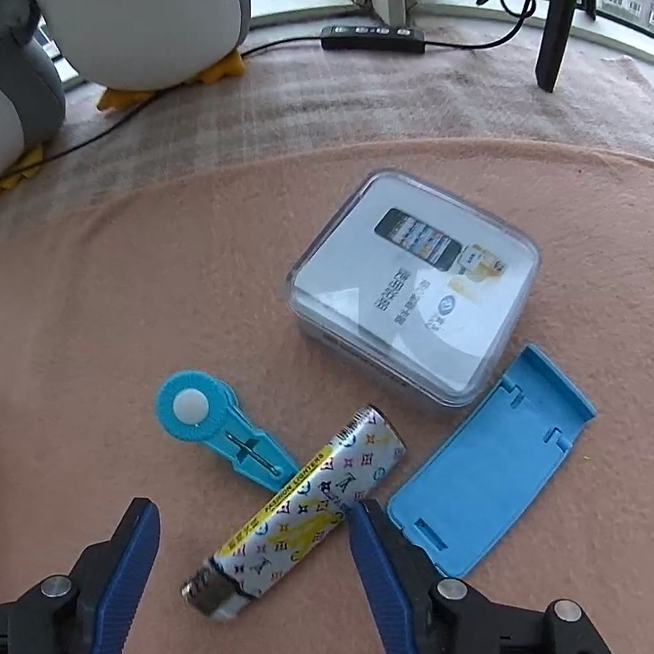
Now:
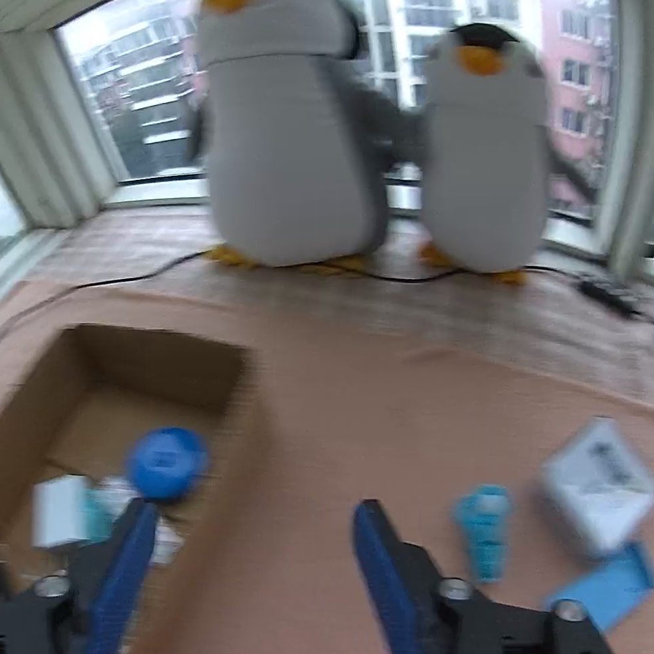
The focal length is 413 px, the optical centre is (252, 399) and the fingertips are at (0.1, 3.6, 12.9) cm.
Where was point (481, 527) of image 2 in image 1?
[207, 438]
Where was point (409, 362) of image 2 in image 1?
[87, 235]
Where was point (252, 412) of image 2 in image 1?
out of view
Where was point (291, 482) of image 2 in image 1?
out of view
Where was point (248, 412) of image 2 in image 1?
out of view
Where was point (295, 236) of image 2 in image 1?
out of view
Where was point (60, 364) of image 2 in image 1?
out of view
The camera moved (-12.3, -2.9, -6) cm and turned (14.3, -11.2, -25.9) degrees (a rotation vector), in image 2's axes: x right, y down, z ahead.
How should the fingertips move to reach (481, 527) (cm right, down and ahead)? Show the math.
In image 1: (207, 438)
Lens distortion: too large to triangulate
Depth: about 18.3 cm
Right of the camera: about 11.8 cm
Down from the camera: about 6.7 cm
Offset = (right, down, depth) - fingertips = (11.8, 6.7, 18.3) - (0.1, 3.6, 12.9) = (11.7, 3.1, 5.4) cm
Would the fingertips close on that exact spot? no
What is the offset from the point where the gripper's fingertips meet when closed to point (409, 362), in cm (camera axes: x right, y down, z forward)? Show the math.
In image 1: (87, 235)
Lens distortion: too large to triangulate
Depth: about 27.8 cm
Right of the camera: about 11.1 cm
Down from the camera: about -2.6 cm
Offset = (right, down, depth) - fingertips = (11.1, -2.6, 27.8) - (0.1, 3.6, 12.9) = (11.0, -6.2, 14.9) cm
Would the fingertips close on that exact spot? no
